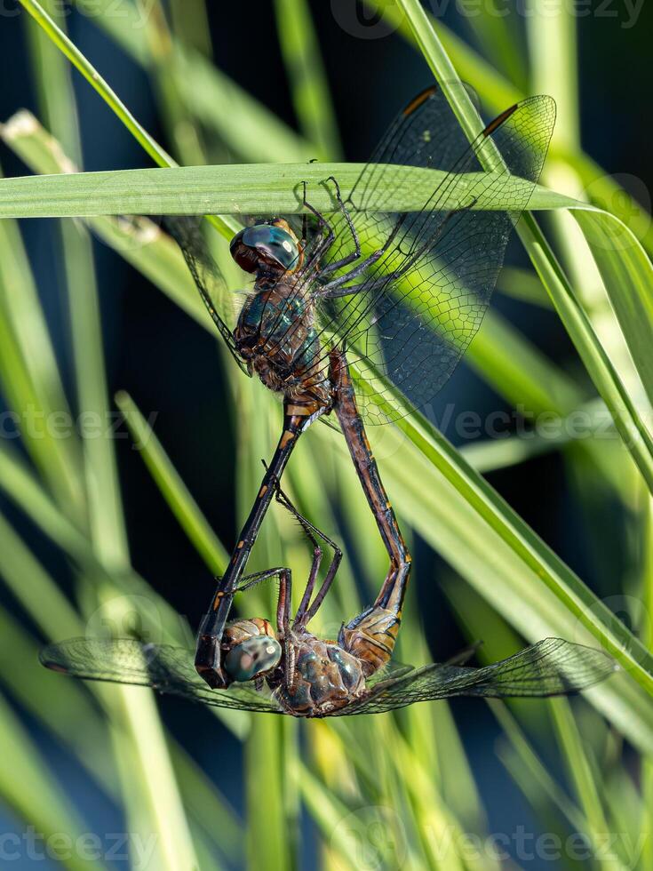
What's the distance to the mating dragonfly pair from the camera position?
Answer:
91 mm
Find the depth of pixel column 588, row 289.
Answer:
110 mm
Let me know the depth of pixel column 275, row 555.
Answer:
95 mm
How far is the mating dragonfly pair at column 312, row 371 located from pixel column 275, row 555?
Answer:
16 mm
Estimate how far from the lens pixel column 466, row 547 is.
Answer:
95 mm
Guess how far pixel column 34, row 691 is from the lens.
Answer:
134 mm
